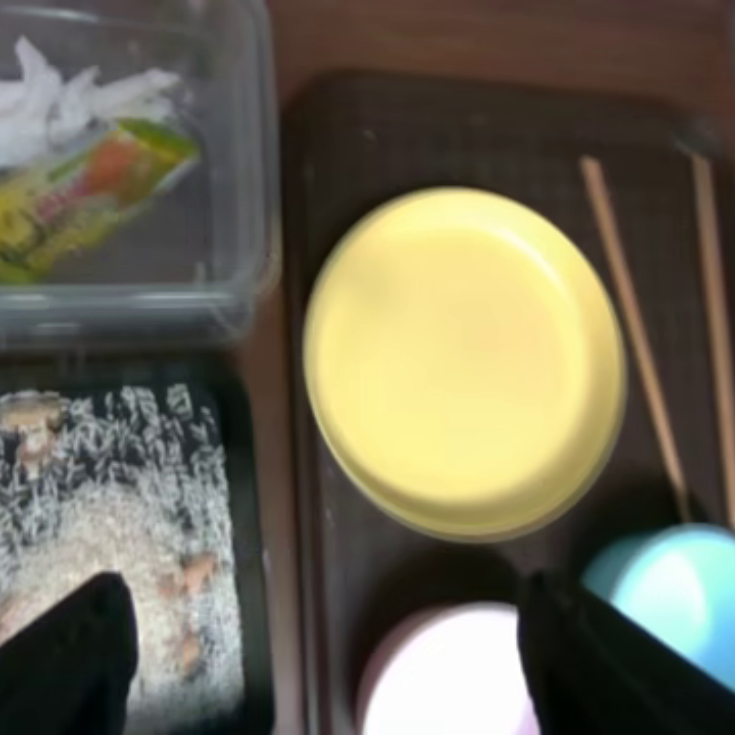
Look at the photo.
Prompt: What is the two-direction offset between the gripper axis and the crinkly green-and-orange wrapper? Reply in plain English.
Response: 12.4 cm to the left and 0.2 cm up to line up with the crinkly green-and-orange wrapper.

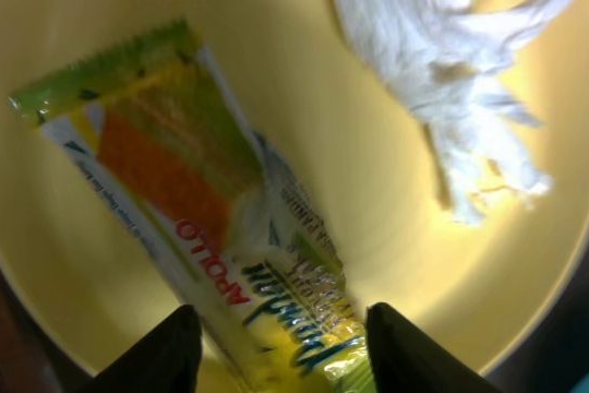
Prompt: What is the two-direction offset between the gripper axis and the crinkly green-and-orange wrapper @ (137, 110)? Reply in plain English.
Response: 4.0 cm to the left and 5.0 cm up to line up with the crinkly green-and-orange wrapper.

